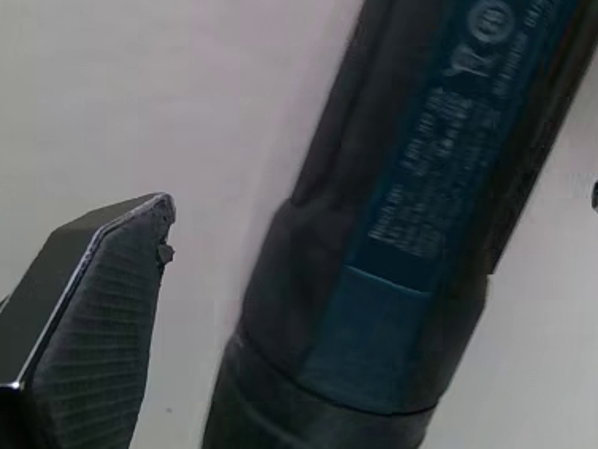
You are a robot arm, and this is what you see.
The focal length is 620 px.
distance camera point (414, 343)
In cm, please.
approx. 9.5 centimeters
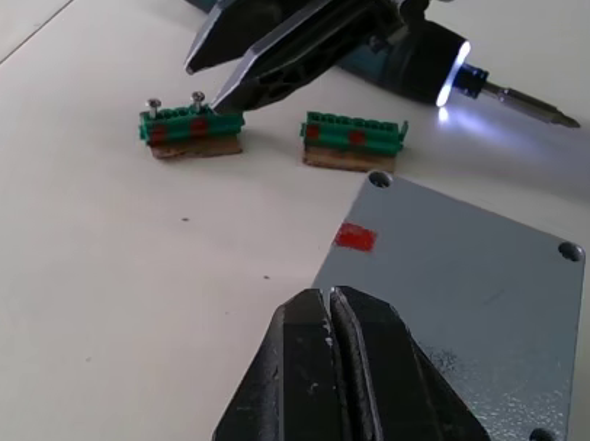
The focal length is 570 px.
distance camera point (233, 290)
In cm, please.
approx. 21.9 centimeters
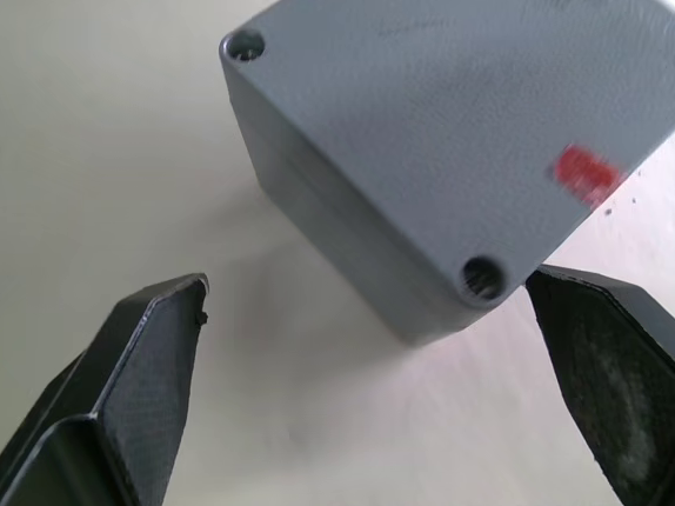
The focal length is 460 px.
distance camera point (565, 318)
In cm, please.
approx. 8.9 centimeters
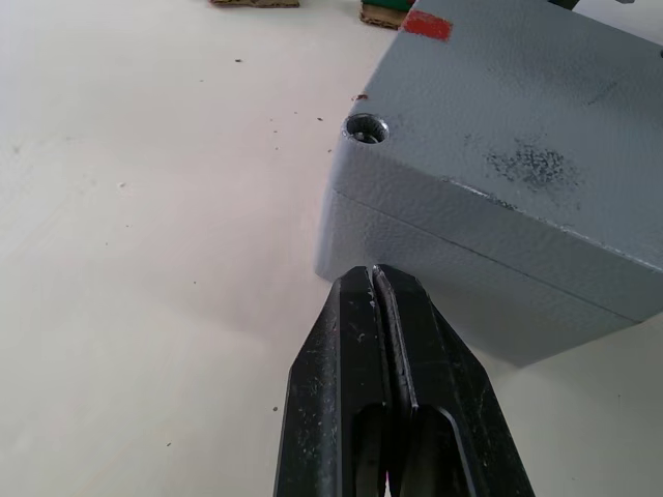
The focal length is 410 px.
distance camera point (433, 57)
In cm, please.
approx. 9.1 centimeters
